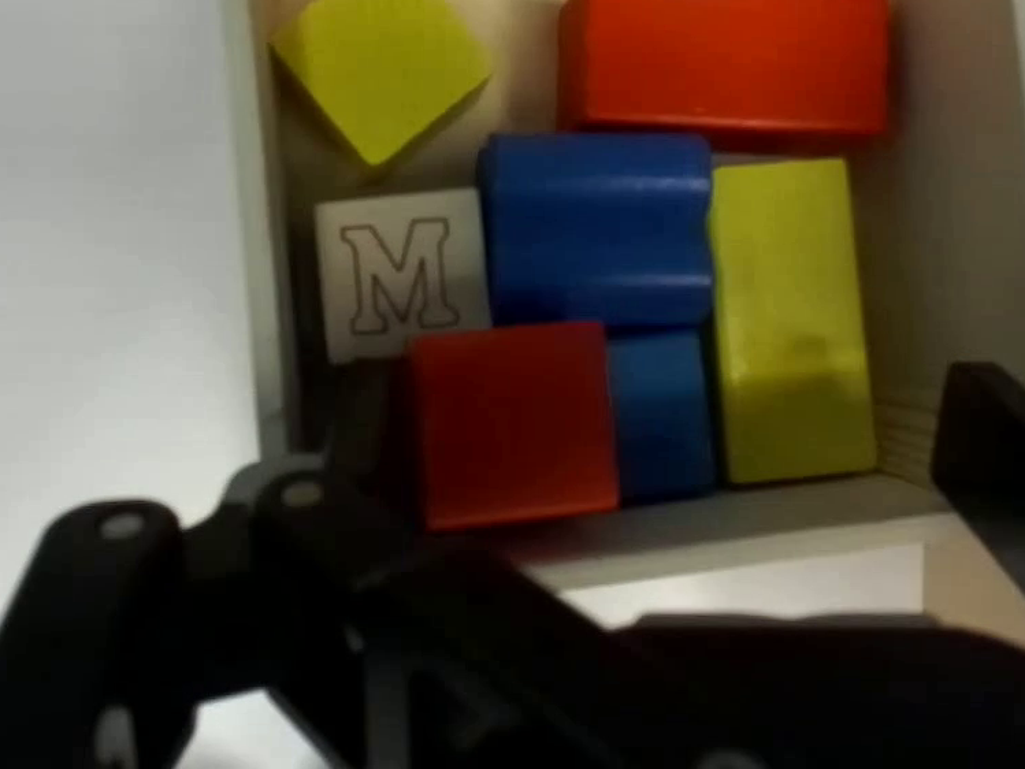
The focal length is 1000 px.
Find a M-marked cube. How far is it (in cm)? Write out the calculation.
Location: (404, 274)
Edge pixels: (320, 284), (483, 267)
Apparent span = sqrt((483 - 320)**2 + (284 - 267)**2) = 164 px
True span ~ 3.0 cm
Depth = focal length * true span / apparent span = 1000 * 3.0 / 164 = 18.3 cm
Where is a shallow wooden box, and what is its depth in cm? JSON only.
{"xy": [959, 196], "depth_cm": 18.4}
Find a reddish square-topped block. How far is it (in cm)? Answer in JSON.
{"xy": [515, 426], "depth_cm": 17.0}
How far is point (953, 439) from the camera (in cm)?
15.4
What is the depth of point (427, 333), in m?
0.19
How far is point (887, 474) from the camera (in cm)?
19.1
